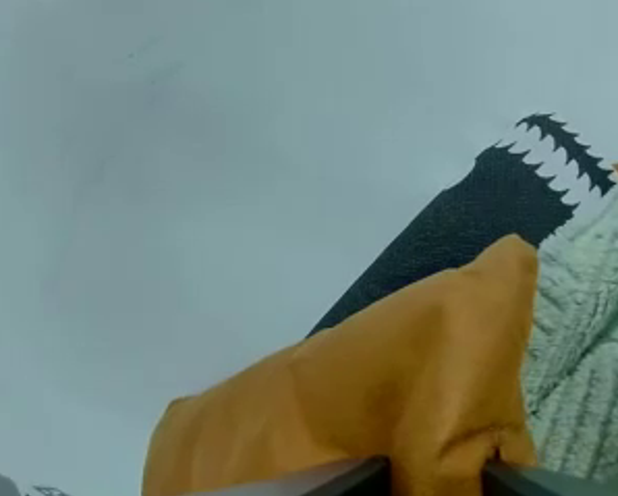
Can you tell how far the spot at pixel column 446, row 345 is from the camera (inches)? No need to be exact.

3 inches.

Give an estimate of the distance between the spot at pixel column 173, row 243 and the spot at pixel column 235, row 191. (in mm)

86 millimeters.

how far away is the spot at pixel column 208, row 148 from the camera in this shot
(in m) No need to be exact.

0.35 meters.

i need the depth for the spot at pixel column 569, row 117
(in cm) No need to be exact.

30 centimeters.

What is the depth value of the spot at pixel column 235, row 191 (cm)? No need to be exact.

35 centimeters.

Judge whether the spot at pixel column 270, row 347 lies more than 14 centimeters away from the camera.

Yes.

